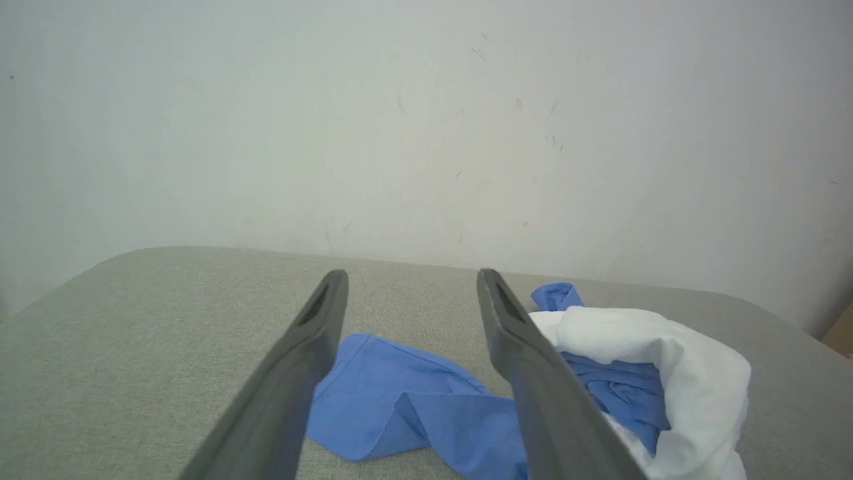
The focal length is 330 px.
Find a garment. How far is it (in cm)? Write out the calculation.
Position in the image: (555, 295)
Edge pixels: (533, 300), (578, 293)
Span in pixels = sqrt((578 - 533)^2 + (300 - 293)^2) = 46 px
Physical span: about 5.0 cm
Depth = focal length * physical span / span in pixels = 330 * 5.0 / 46 = 35.9 cm
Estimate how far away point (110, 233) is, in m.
0.618
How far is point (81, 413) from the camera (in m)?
0.223
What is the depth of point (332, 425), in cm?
23.3
